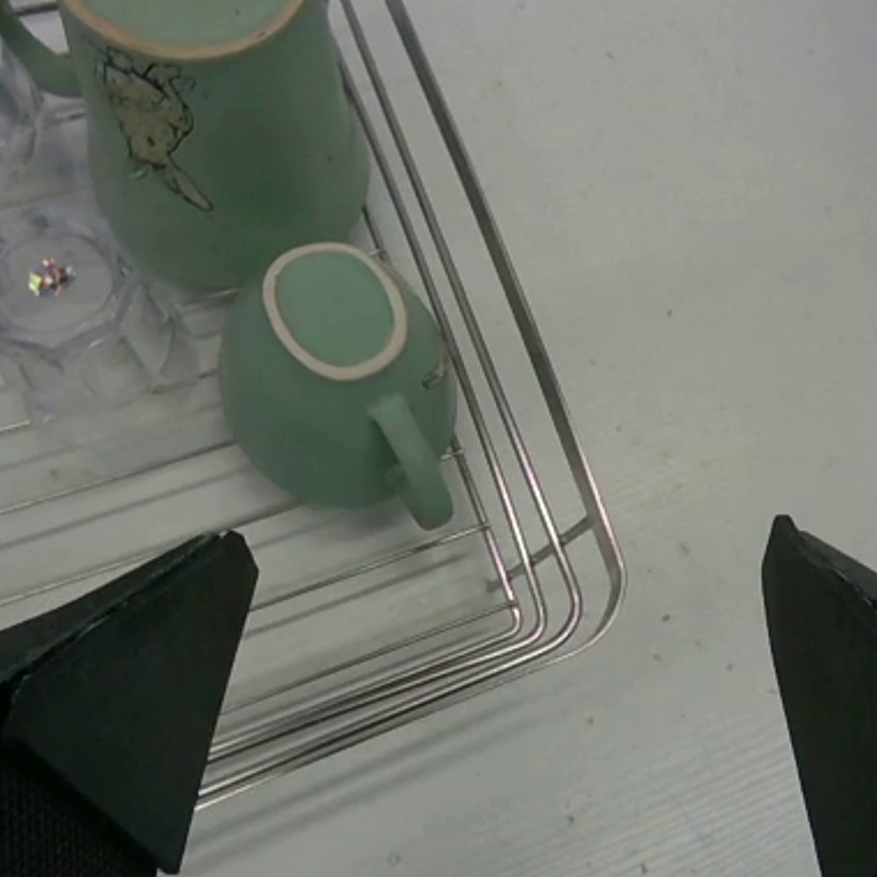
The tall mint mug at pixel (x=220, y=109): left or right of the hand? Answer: The tall mint mug at pixel (x=220, y=109) is positioned to the gripper's left.
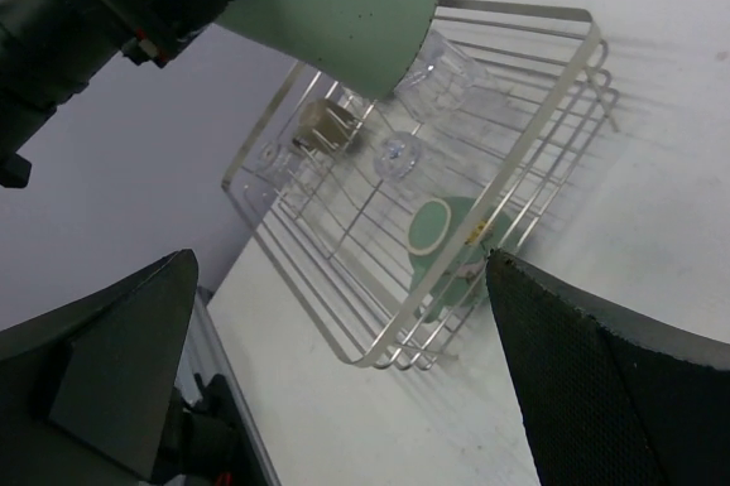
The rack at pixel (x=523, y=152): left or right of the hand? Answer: The rack at pixel (x=523, y=152) is positioned to the gripper's right.
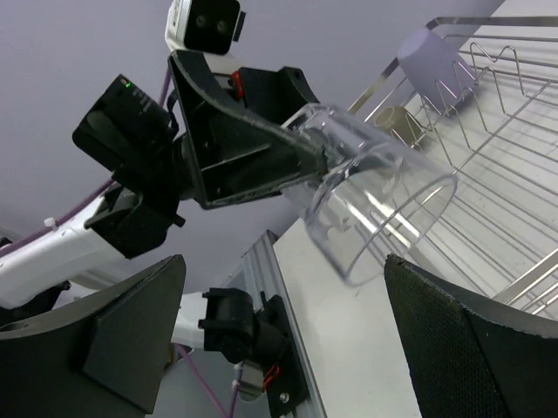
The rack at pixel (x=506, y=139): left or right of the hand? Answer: The rack at pixel (x=506, y=139) is positioned to the gripper's right.
